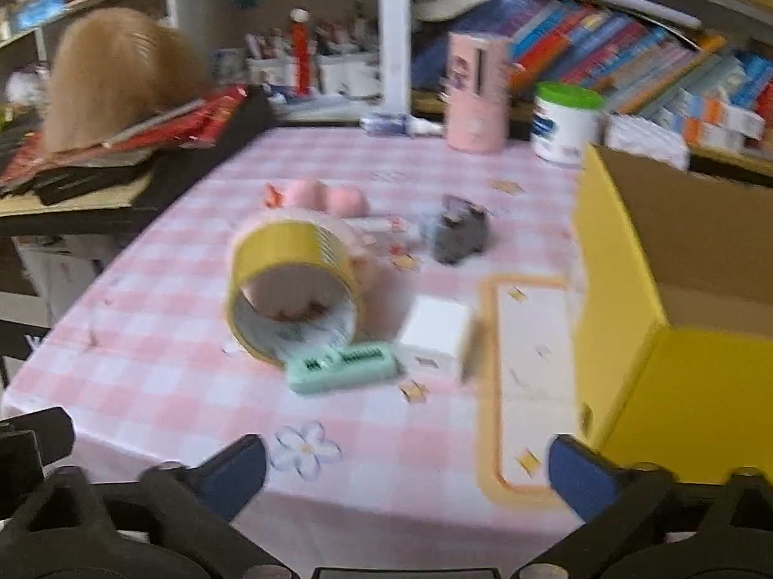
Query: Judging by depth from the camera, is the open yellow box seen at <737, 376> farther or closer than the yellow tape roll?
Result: closer
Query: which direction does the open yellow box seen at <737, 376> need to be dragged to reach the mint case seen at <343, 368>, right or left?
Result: left
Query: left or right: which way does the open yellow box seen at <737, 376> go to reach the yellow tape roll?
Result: left
